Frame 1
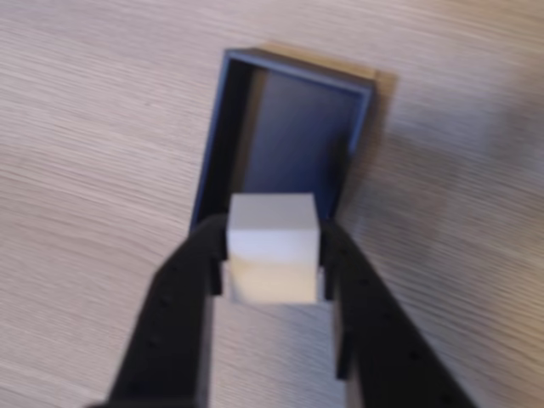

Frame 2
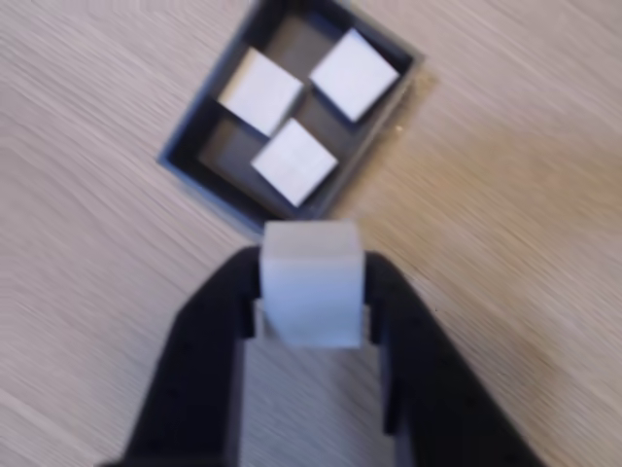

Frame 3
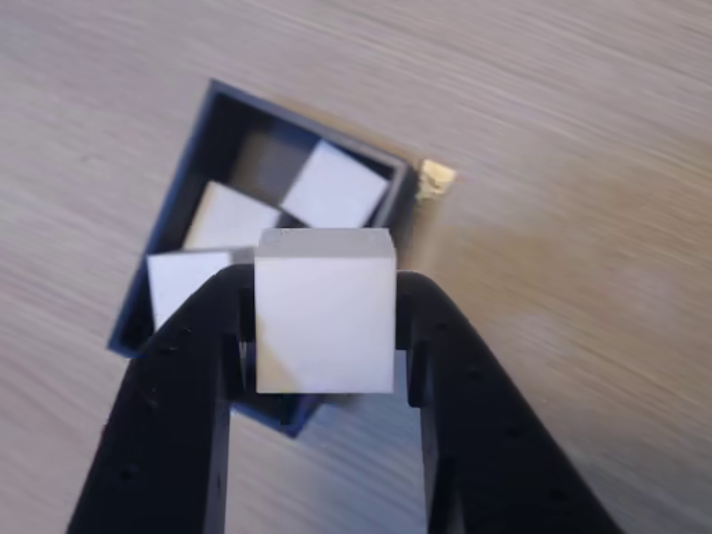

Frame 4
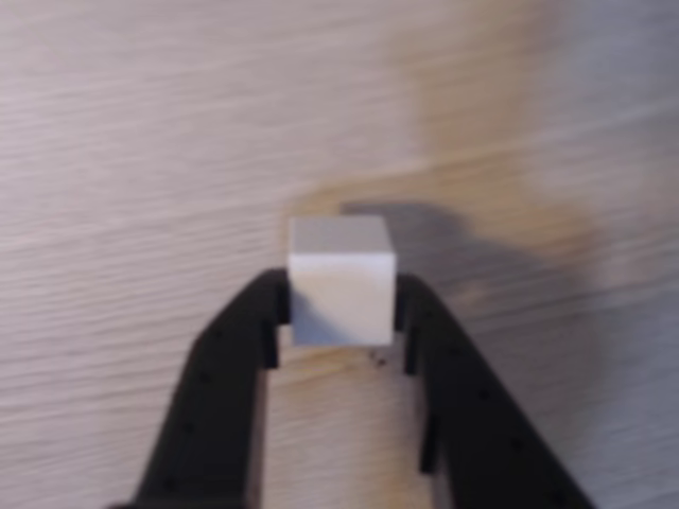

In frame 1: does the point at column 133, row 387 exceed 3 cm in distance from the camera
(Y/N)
Y
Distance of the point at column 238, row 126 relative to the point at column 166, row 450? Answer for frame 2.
11.4 cm
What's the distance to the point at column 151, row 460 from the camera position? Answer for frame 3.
7.6 cm
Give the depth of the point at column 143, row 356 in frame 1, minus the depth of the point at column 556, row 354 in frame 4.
-10.4 cm
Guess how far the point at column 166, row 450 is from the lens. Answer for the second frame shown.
6.2 cm
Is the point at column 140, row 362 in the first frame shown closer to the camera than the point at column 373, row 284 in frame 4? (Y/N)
Y
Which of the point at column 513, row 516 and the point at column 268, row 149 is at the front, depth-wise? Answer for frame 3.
The point at column 513, row 516
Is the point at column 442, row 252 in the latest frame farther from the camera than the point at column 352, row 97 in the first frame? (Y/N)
Y
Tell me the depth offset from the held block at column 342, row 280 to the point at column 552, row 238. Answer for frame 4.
4.8 cm
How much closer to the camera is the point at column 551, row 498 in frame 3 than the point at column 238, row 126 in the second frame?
7.9 cm
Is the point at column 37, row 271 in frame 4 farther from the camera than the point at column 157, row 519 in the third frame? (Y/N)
Y
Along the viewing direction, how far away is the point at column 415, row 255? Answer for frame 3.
18.0 cm
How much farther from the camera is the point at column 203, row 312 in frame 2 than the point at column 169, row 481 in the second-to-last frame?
2.3 cm
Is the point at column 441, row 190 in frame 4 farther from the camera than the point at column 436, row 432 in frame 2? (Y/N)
Y
